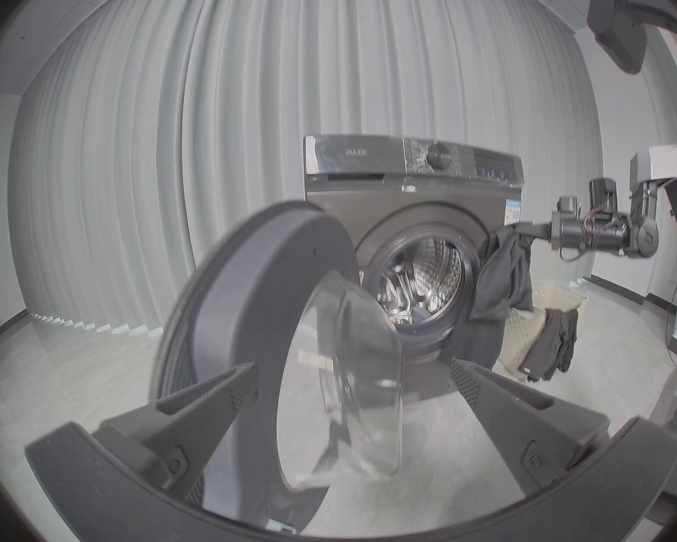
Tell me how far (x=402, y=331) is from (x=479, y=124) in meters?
1.22

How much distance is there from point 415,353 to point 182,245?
1126 millimetres

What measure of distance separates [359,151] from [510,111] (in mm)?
1281

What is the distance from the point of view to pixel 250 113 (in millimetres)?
732

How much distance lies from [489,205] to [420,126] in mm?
663

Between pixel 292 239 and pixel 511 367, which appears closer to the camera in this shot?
pixel 292 239

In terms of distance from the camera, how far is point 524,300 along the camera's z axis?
337mm

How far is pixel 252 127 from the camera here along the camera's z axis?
756 mm

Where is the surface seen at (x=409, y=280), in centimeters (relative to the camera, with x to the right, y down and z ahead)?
(29.6, 4.3, 82.4)

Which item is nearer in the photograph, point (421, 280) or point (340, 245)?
point (340, 245)

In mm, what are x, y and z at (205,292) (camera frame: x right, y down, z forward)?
(-75, 13, 105)

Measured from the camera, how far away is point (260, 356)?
12.1 centimetres

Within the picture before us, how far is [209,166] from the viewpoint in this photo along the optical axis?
2.594ft

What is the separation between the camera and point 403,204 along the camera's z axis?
429 millimetres

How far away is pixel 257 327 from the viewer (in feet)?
0.39

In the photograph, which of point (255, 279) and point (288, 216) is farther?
point (288, 216)

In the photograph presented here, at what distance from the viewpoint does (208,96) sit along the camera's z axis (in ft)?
2.20

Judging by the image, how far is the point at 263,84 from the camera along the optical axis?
2.266 ft

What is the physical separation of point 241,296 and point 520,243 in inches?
18.61

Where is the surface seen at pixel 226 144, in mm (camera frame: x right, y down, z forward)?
(-516, -566, 770)

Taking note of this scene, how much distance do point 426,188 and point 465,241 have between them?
18.2 cm

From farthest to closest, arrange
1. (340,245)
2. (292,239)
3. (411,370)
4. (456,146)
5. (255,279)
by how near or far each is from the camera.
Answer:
(411,370), (456,146), (340,245), (292,239), (255,279)

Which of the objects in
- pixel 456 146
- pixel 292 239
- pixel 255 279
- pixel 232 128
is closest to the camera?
pixel 255 279
